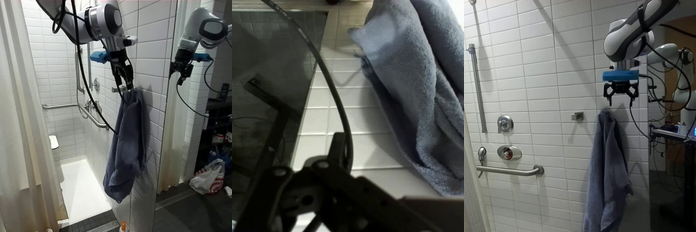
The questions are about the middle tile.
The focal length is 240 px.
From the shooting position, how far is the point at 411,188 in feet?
0.97

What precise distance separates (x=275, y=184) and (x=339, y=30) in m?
0.76

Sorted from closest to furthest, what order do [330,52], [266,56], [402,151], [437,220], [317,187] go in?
[437,220]
[317,187]
[402,151]
[330,52]
[266,56]

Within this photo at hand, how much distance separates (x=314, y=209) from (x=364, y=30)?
0.44 metres

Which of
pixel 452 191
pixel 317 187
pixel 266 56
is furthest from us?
pixel 266 56

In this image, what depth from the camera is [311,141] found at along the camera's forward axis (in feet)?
1.20

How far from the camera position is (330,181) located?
0.10 meters

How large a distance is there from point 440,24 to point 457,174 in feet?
0.88

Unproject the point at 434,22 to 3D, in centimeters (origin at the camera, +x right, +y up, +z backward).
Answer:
(15.7, 16.9, -41.7)

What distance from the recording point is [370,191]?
0.09m

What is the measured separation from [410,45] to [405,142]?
15.3cm

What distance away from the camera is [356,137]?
0.37m

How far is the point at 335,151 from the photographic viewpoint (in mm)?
129

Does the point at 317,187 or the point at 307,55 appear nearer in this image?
the point at 317,187

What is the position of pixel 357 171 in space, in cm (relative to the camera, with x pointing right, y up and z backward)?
(1.3, -7.5, -31.8)

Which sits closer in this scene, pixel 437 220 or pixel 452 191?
pixel 437 220

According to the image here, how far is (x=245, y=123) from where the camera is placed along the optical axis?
1744 mm

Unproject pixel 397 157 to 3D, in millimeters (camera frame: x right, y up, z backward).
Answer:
(72, -61, -337)

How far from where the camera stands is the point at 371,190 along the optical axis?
8.8 cm

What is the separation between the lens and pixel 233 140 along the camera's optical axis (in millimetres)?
1841

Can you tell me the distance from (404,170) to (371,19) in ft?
1.17

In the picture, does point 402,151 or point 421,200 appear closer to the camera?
point 421,200

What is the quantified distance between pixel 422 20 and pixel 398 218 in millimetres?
446
